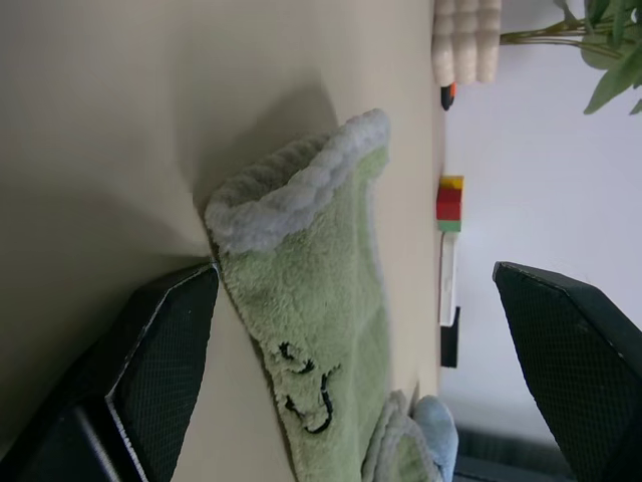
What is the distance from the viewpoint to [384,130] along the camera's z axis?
0.480 ft

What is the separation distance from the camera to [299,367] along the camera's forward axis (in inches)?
4.59

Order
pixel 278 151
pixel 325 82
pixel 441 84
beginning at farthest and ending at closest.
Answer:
pixel 441 84, pixel 325 82, pixel 278 151

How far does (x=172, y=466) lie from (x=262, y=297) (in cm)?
4.3

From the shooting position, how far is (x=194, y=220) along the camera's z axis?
9.3 cm

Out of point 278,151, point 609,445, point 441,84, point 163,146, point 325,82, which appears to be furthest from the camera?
point 441,84

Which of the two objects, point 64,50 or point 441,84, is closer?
point 64,50

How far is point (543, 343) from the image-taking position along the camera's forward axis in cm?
7.9

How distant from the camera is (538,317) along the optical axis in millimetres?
81

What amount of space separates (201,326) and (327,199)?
0.045 m

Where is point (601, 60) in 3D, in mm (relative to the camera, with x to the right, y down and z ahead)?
(319, -206, 440)

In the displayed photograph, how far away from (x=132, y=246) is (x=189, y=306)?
0.66 inches

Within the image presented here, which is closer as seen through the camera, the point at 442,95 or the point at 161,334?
the point at 161,334

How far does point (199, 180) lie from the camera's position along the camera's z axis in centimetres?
9.3

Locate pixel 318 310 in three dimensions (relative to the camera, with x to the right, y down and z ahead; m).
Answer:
(-0.001, 0.021, 0.117)

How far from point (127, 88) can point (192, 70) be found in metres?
0.019

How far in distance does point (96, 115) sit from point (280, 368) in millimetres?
80

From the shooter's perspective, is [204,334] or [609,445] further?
[204,334]

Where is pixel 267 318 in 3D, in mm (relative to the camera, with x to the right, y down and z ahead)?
(-14, 21, 105)

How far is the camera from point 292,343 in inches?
4.41

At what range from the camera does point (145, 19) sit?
7.7 centimetres

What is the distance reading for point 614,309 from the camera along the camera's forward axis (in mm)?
68

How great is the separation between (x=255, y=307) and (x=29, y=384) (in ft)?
0.168
